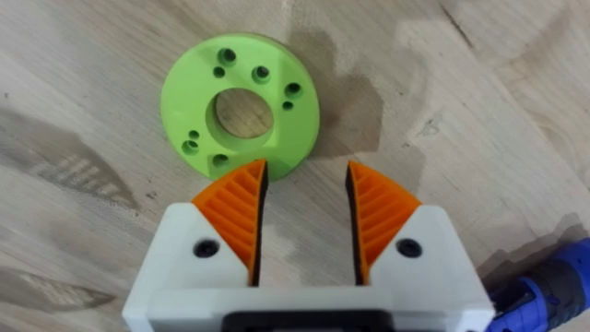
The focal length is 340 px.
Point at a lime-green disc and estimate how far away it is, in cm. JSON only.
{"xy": [241, 60], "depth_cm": 17.2}
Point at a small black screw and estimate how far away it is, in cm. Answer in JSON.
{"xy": [408, 247], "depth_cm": 11.8}
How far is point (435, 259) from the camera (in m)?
0.111
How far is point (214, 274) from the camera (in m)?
0.109
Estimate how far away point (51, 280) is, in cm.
27.5
